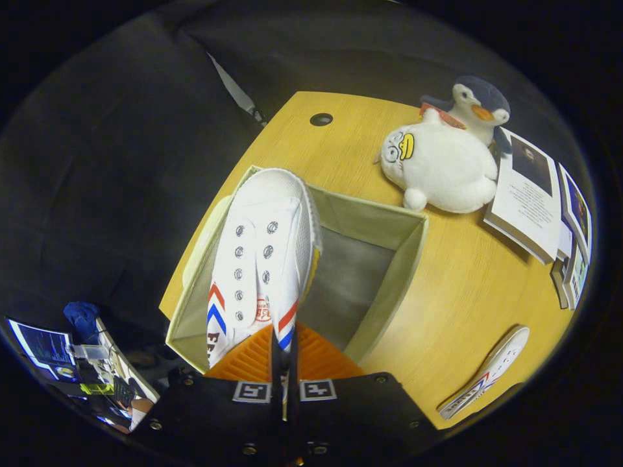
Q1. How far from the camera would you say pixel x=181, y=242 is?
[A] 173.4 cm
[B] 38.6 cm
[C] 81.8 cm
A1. C

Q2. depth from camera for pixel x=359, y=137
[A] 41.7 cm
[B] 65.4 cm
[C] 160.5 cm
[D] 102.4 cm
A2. A

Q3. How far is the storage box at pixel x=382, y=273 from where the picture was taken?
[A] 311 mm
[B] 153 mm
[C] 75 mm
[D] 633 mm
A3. A

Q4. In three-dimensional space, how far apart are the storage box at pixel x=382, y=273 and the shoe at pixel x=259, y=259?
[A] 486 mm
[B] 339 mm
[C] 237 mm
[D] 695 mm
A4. C

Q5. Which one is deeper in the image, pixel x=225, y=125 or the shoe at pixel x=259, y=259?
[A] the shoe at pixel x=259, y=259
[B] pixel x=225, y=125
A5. B

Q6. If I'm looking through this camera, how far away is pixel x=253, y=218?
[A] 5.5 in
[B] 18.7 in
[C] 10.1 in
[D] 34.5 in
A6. A

